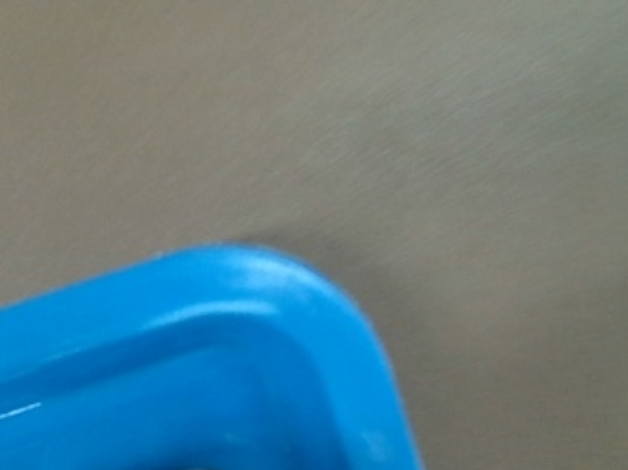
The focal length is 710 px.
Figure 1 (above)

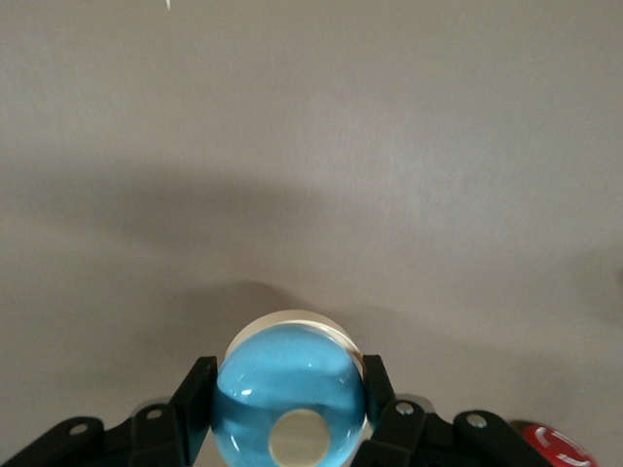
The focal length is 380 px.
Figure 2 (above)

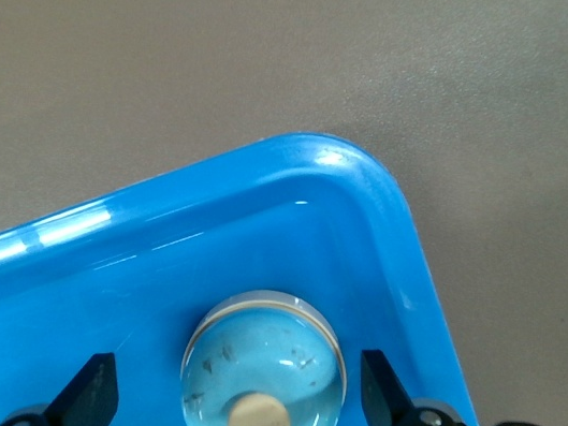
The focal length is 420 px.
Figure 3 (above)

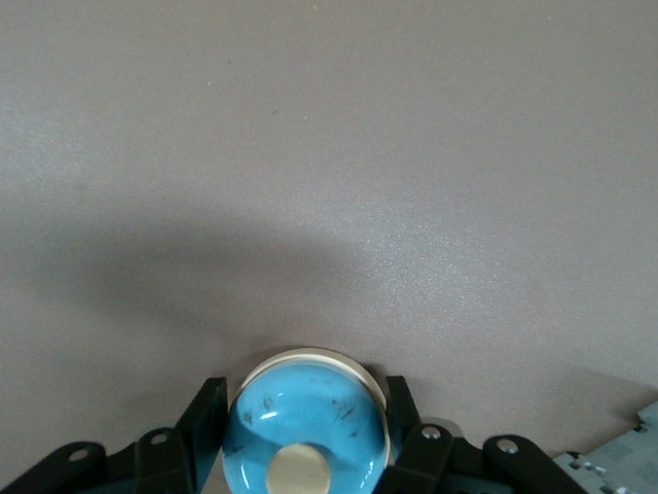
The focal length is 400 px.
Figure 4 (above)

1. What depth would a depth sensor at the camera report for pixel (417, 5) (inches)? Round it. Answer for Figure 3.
7 inches
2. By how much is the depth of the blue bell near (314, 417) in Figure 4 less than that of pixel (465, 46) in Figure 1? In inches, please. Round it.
2 inches
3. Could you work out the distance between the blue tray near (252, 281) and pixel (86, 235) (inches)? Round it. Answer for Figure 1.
2 inches
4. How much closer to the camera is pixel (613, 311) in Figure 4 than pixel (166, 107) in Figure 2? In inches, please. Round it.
1 inch
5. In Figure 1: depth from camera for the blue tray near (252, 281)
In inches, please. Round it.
6 inches
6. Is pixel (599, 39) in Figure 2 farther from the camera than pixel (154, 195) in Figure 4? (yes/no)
yes
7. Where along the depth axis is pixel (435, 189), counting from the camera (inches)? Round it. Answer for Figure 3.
7 inches
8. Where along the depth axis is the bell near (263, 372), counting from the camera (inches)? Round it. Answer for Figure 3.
5 inches
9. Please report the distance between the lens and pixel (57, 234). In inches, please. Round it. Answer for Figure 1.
7 inches
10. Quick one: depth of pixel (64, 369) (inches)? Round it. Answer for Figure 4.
6 inches
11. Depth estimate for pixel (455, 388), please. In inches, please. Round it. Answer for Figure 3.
6 inches
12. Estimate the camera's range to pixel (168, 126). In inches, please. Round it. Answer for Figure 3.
7 inches
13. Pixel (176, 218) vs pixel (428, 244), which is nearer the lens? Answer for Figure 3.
pixel (176, 218)
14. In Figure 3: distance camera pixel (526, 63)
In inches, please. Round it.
7 inches
